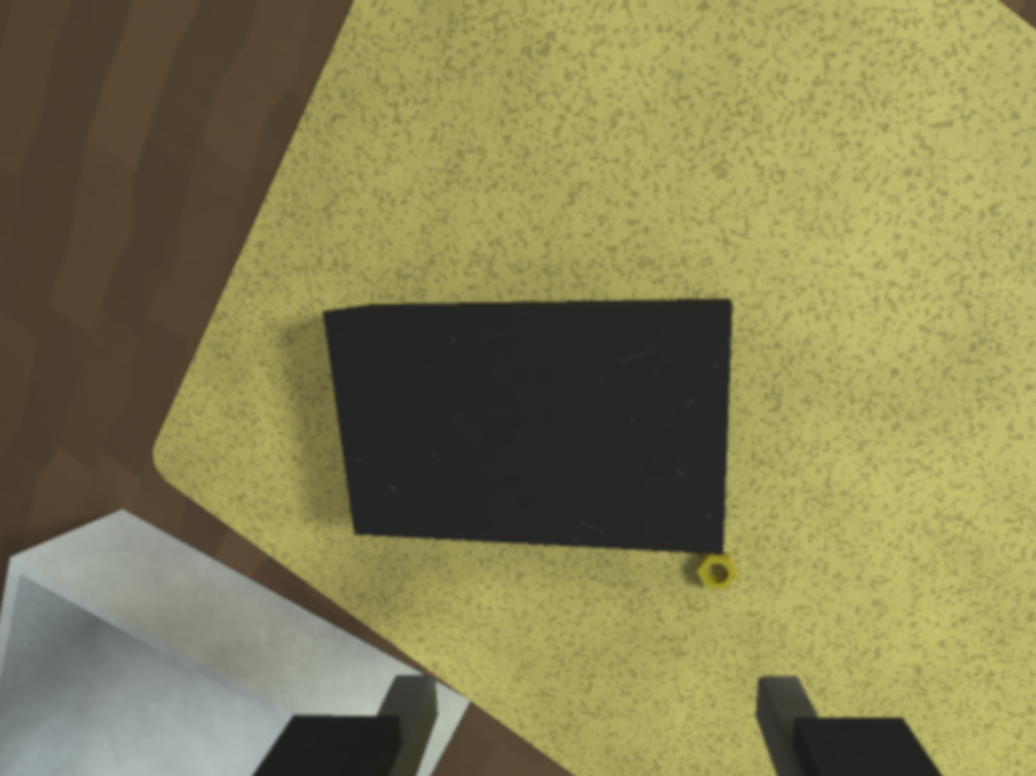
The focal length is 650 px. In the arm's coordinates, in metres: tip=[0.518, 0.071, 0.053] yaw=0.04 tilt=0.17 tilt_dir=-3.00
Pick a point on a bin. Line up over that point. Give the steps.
Bin: pixel (142, 727)
Going straight down, the gripper lands at: (640, 535)
Offset right in the picture: about -0.255 m
Offset up in the picture: about -0.141 m
Picture right, in the arm's axes = (cos(yaw), sin(yaw)) = (cos(0.04), sin(0.04)) = (0.999, 0.040)
Picture up, in the arm's axes = (-sin(yaw), cos(yaw)) = (-0.040, 0.999)
Move = offset right * picture right + offset up * picture up = -0.255 * (0.999, 0.040) + (-0.141) * (-0.040, 0.999) = (-0.249, -0.151) m
New position = tip + move = (0.518, 0.071) + (-0.249, -0.151) = (0.269, -0.080) m
Distance to move = sqrt((-0.249)^2 + (-0.151)^2) = 0.291 m
Already lined up (within 0.02 m)? 0.291 >= 0.02, so no
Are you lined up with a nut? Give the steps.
Nut: pixel (717, 579)
Going straight down, the gripper lands at: (640, 535)
Offset right in the picture: about 0.027 m
Offset up in the picture: about -0.030 m
Picture right, in the arm's axes = (cos(yaw), sin(yaw)) = (cos(0.04), sin(0.04)) = (0.999, 0.040)
Picture up, in the arm's axes = (-sin(yaw), cos(yaw)) = (-0.040, 0.999)
Move = offset right * picture right + offset up * picture up = 0.027 * (0.999, 0.040) + (-0.030) * (-0.040, 0.999) = (0.028, -0.029) m
New position = tip + move = (0.518, 0.071) + (0.028, -0.029) = (0.546, 0.042) m
Distance to move = sqrt(0.028^2 + (-0.029)^2) = 0.040 m
Lined up (within 0.02 m)? 0.040 >= 0.02, so no
